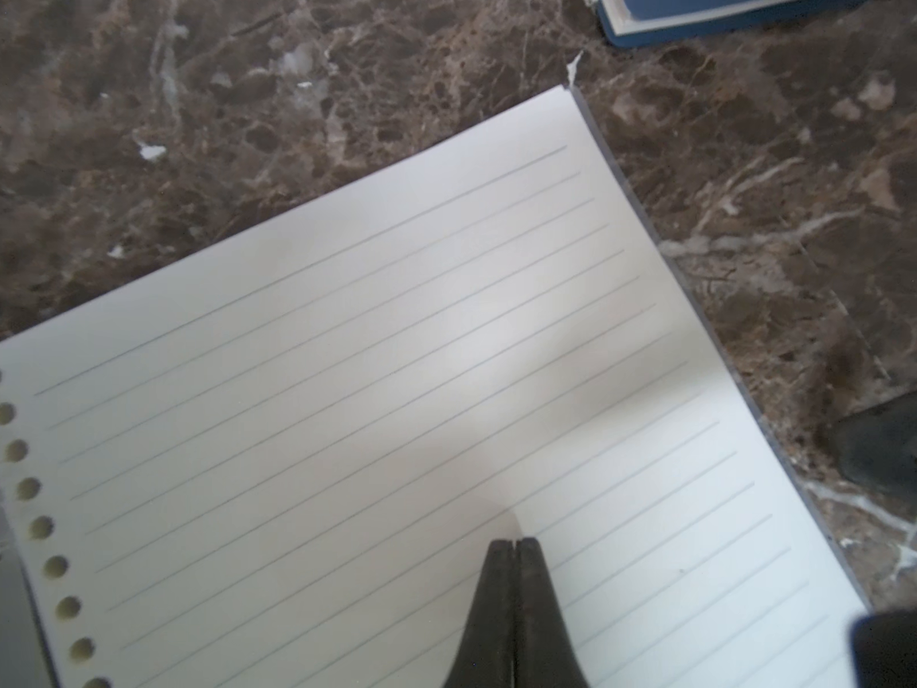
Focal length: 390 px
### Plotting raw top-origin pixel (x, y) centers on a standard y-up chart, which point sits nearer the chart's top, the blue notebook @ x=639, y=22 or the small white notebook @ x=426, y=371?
the small white notebook

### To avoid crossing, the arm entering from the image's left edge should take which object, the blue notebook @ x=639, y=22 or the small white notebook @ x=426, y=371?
the small white notebook

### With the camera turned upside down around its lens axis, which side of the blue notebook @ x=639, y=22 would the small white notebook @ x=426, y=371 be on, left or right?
right

